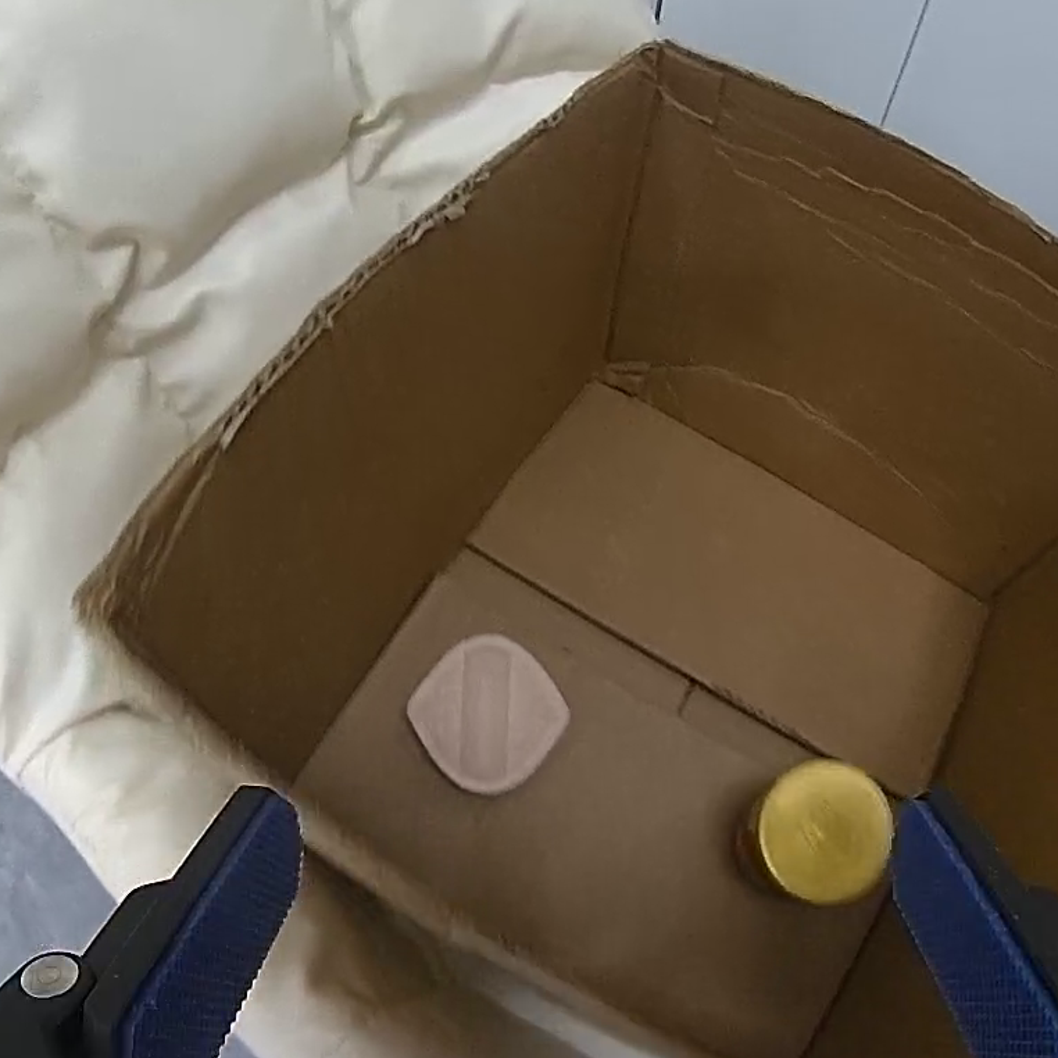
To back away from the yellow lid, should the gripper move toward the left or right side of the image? Left.
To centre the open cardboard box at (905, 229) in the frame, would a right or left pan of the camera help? Right.
